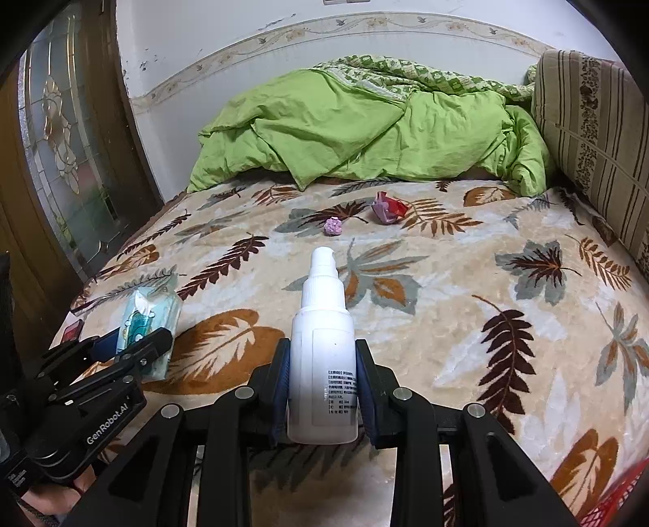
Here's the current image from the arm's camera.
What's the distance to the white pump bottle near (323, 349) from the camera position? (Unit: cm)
9.7 cm

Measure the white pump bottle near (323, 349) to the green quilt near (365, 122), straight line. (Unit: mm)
588 mm

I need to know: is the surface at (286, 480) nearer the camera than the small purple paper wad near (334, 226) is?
yes

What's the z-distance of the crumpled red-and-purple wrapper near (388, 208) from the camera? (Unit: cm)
35.4 cm

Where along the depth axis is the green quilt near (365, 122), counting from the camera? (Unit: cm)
50.7 cm

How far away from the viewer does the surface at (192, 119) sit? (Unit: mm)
824 mm

